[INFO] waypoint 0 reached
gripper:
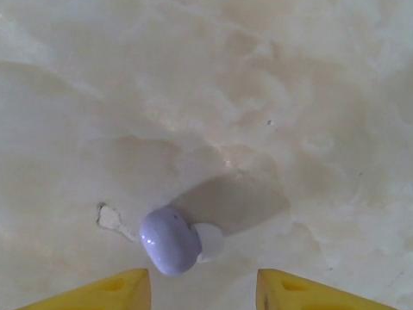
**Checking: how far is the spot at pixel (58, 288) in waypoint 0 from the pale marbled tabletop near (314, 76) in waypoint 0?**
10.7 centimeters.

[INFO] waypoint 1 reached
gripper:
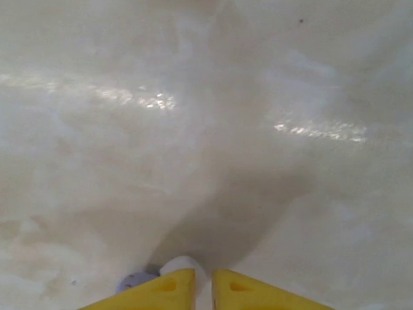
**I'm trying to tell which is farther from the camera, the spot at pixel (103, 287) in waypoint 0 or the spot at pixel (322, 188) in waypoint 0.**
The spot at pixel (322, 188) in waypoint 0.

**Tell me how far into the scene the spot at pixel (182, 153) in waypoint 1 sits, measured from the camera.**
9.6 centimeters.

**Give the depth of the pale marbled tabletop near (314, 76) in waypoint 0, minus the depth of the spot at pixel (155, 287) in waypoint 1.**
3.4 centimeters.

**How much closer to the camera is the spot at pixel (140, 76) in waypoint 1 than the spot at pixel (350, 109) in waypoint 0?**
2.7 centimeters.

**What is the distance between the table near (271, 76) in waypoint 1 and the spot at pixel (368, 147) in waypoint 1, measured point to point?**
3.3 centimeters.

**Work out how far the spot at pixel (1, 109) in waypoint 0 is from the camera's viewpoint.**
8.9 centimeters.

